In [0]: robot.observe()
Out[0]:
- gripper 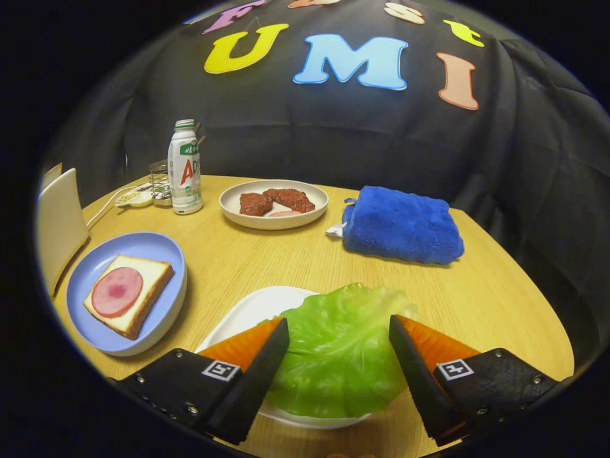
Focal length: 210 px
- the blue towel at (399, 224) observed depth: 27.0 centimetres
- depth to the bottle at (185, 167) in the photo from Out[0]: 33.5 centimetres
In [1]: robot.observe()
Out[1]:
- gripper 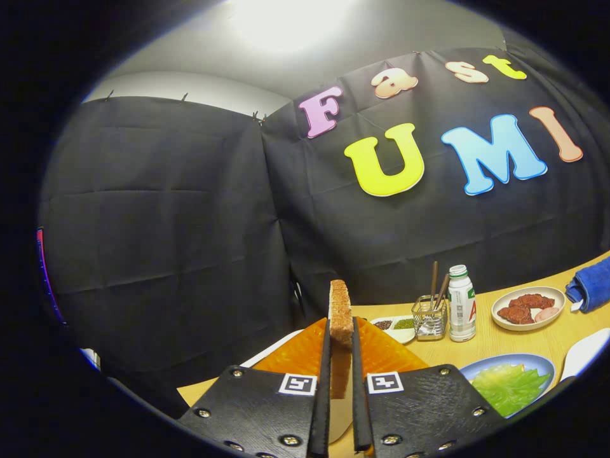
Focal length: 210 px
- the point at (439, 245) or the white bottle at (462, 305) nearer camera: the white bottle at (462, 305)
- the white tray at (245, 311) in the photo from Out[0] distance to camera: 18.3 centimetres
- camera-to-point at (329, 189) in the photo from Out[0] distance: 55.8 centimetres
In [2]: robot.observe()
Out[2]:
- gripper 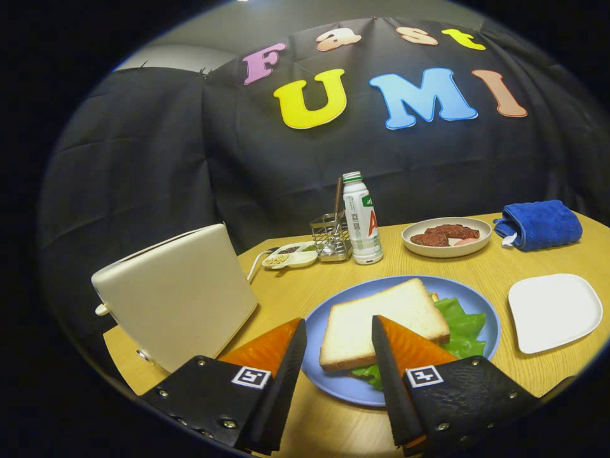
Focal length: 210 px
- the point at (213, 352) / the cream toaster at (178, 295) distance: 10.1 centimetres
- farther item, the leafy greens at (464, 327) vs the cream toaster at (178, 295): the cream toaster
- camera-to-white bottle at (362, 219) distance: 39.8 centimetres
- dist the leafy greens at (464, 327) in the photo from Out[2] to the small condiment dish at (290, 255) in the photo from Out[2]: 47.7 centimetres
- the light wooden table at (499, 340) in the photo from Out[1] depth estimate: 22.4 centimetres
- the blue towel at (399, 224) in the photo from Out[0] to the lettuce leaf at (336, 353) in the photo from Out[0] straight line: 22.0 centimetres
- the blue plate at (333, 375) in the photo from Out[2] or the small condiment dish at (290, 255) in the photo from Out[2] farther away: the small condiment dish
